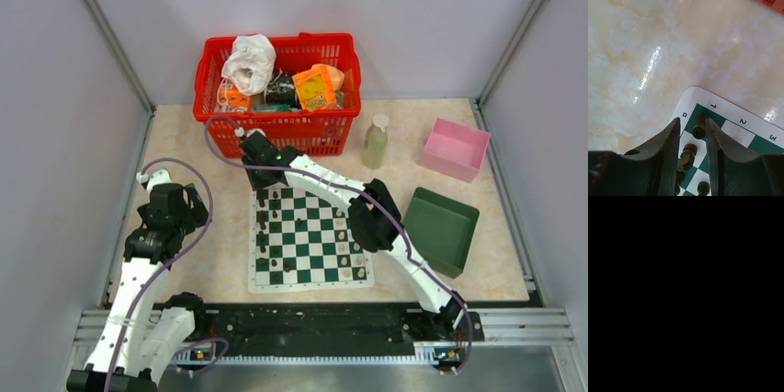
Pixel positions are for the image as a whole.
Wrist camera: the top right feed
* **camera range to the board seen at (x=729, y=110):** 17.4 cm
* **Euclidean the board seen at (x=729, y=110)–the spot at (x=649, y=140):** 10.8 cm
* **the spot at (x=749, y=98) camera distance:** 16.8 cm
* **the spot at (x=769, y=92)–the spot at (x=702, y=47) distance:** 8.6 cm
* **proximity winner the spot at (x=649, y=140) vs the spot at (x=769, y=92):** the spot at (x=649, y=140)
